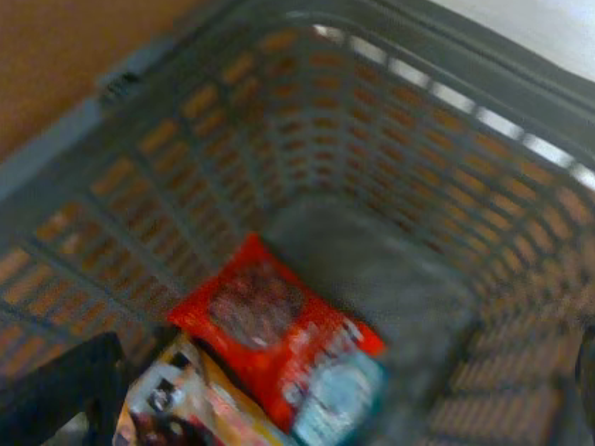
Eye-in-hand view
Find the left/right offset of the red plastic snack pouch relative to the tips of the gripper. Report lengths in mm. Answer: Centering the tool tip on the red plastic snack pouch calls for a sideways translation of 71 mm left.
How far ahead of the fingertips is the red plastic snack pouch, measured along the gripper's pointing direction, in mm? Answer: Along the gripper's pointing direction, the red plastic snack pouch lies ahead of the fingertips by 240 mm.
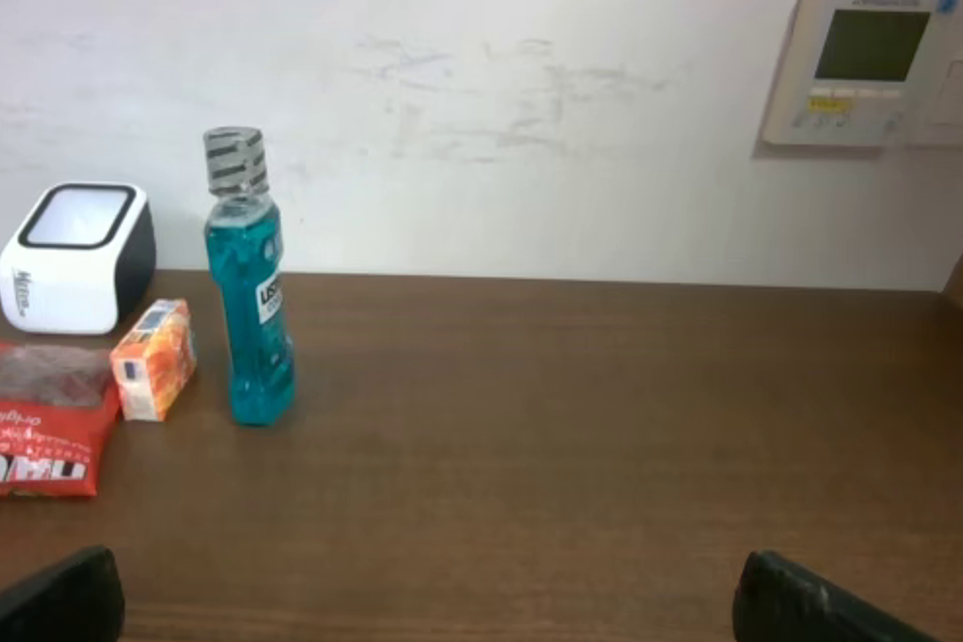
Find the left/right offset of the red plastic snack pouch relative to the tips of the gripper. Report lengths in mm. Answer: Centering the tool tip on the red plastic snack pouch calls for a sideways translation of 232 mm left.
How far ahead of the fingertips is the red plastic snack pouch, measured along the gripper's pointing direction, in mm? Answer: Along the gripper's pointing direction, the red plastic snack pouch lies ahead of the fingertips by 253 mm.
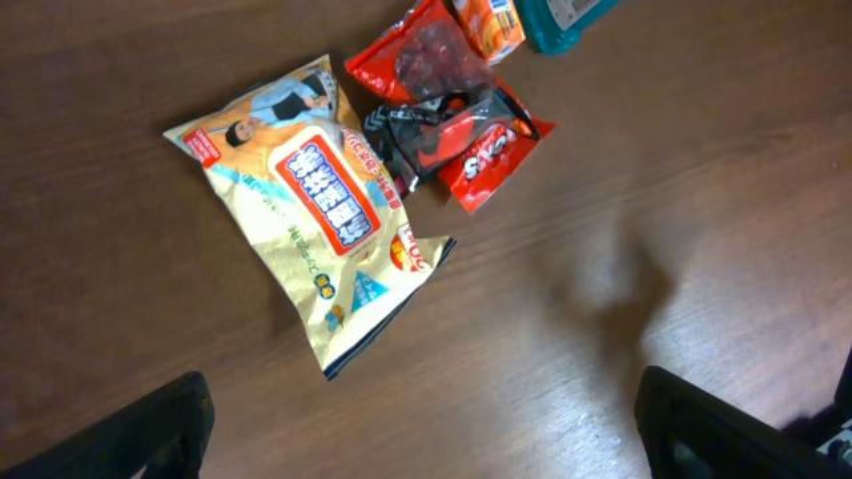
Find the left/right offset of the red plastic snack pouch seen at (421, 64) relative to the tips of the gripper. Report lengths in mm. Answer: Centering the tool tip on the red plastic snack pouch seen at (421, 64) calls for a sideways translation of 5 mm left.
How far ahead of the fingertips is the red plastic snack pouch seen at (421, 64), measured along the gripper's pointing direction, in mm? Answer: Along the gripper's pointing direction, the red plastic snack pouch seen at (421, 64) lies ahead of the fingertips by 304 mm.
